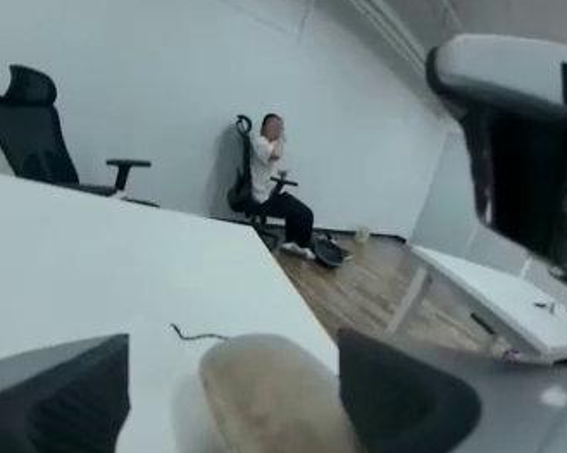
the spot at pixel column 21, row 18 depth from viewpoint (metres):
0.86
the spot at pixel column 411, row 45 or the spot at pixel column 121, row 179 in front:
spot at pixel column 121, row 179
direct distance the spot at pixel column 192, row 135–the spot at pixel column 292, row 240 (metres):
1.30
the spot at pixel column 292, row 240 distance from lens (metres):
2.43
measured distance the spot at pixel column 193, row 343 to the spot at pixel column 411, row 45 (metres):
3.64
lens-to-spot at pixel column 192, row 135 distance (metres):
2.00
